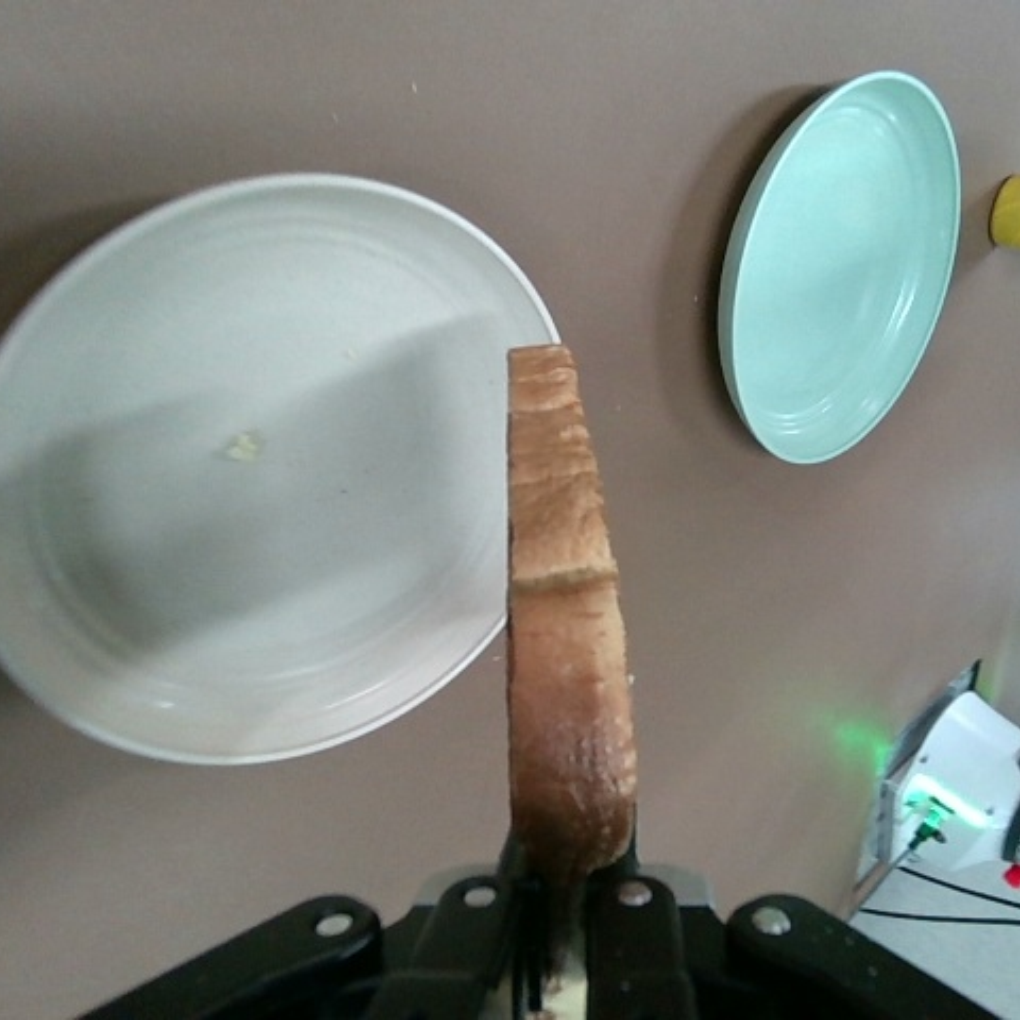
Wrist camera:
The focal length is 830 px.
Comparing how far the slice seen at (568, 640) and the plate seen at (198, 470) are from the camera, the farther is the plate.
